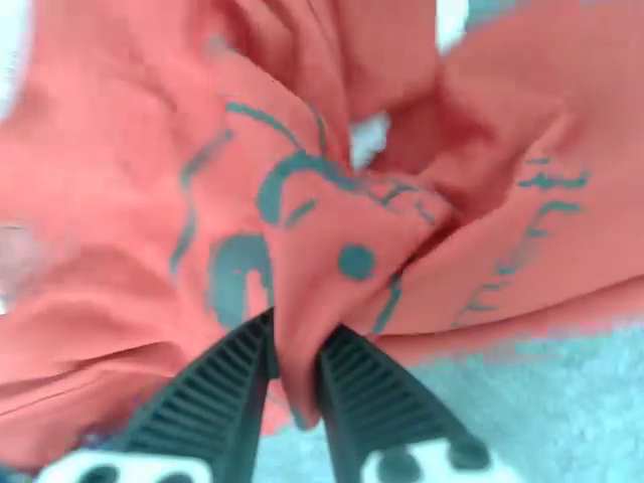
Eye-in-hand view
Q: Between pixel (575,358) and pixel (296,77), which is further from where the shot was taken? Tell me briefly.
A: Pixel (575,358) is more distant.
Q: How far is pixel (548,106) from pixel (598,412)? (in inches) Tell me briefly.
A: Looks like 5.5 in.
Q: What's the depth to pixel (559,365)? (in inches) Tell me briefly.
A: I'd say 7.9 in.
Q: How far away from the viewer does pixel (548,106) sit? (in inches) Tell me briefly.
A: 6.2 in, roughly.
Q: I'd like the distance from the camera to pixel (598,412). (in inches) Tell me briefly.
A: I'd say 8.1 in.
